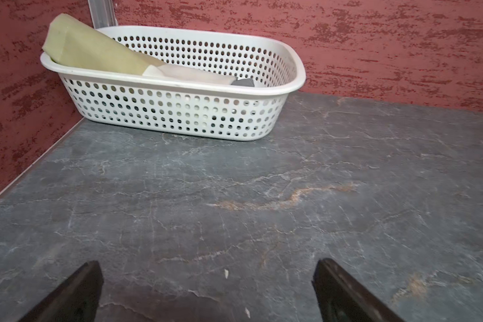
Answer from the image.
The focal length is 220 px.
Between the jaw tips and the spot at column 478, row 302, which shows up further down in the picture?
the spot at column 478, row 302

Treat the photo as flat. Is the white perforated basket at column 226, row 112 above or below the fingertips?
above

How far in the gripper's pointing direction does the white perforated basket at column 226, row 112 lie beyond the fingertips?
roughly 19.7 centimeters

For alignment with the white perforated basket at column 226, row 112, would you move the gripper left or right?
right

